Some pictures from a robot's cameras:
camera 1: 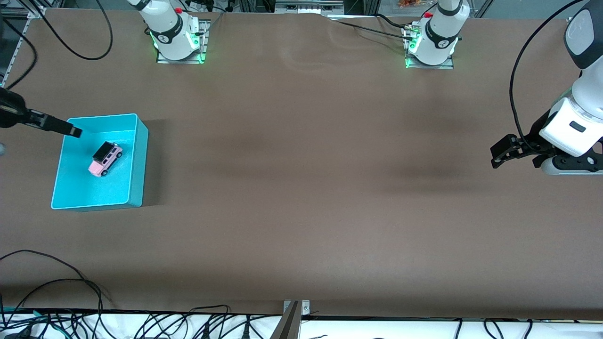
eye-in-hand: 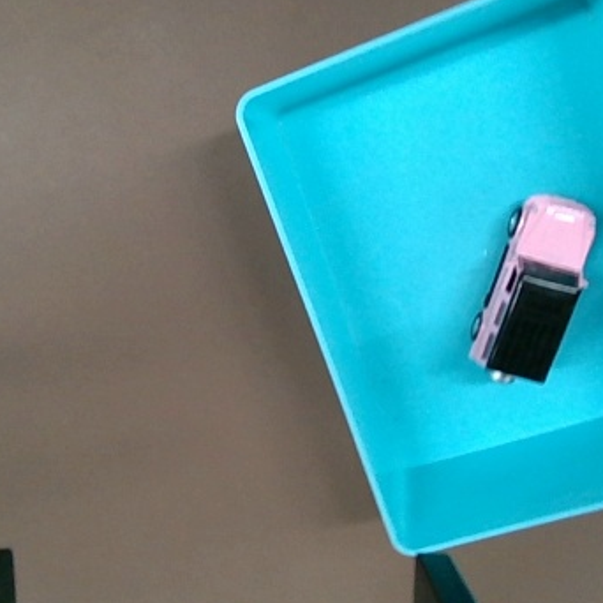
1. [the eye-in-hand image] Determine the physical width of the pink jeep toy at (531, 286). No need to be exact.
Around 6 centimeters, I'd say.
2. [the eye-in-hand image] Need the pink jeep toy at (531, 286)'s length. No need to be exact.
13 centimeters.
